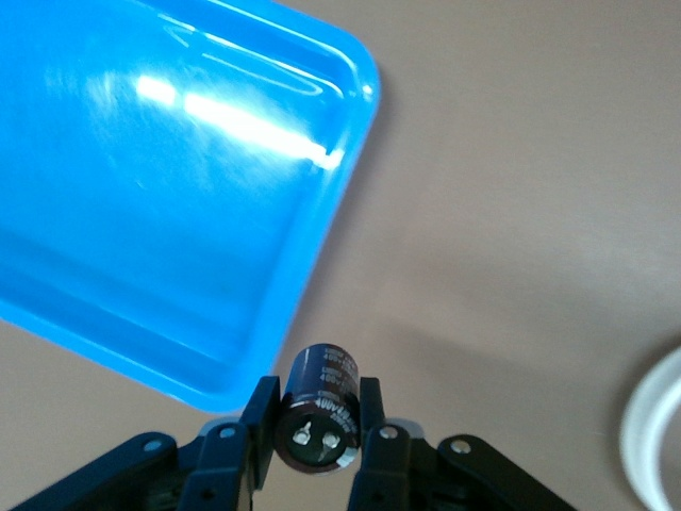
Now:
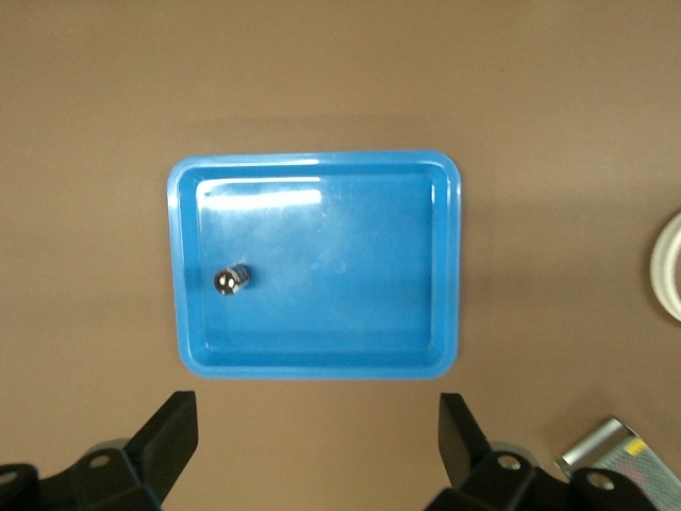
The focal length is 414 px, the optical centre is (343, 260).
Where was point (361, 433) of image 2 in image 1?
[96, 445]
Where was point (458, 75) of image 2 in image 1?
out of view
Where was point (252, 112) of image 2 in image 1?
out of view
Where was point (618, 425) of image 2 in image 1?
out of view
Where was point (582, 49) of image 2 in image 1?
out of view
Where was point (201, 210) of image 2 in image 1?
out of view
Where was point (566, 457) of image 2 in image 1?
out of view
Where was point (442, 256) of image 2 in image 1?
[302, 227]
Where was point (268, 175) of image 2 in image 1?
out of view
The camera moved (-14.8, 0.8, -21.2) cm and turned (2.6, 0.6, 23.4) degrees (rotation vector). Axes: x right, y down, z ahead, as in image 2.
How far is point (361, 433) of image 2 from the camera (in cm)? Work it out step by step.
In image 1: (96, 445)
Lens distortion: small
Corrected for the turn = (96, 445) rotated by (-2.6, -0.6, -23.4) degrees = (184, 556)
Shift in x = 184 - 361 = -177 px
Pixels from centre = 184 - 343 = -159 px
Depth = (focal length · move right - pixels from centre · move ahead) / shift = (414 · (-14.8) - (-159) · (-21.2)) / (-177) = (-6127.2 - 3370.8) / (-177) = -9498 / (-177) = 53.7 cm
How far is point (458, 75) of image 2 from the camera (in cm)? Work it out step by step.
In image 1: out of view, so can't triangulate
Depth ≈ 47.1 cm
